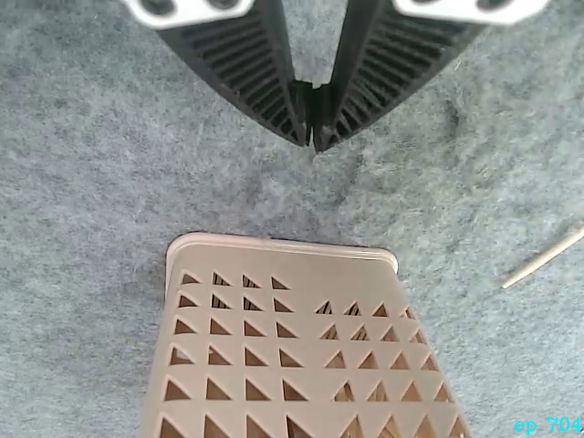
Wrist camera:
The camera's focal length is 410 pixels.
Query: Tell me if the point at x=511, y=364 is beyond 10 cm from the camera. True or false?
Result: true
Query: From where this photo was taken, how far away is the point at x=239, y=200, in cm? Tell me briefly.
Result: About 22.3 cm.
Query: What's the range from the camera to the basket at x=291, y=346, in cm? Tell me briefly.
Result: The basket at x=291, y=346 sits about 18.8 cm away.
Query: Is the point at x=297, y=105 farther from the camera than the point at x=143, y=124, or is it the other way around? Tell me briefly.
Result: The point at x=143, y=124 is farther.
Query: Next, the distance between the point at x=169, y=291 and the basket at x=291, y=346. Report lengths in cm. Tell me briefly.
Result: Roughly 6.8 cm in a straight line.
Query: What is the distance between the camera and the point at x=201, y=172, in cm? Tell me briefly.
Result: 21.0 cm or so.
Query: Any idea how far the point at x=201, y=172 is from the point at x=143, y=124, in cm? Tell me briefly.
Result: Just about 3.6 cm.
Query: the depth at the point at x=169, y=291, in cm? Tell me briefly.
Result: It's 20.8 cm away.
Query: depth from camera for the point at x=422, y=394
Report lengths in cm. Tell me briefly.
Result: Looks like 18.3 cm.
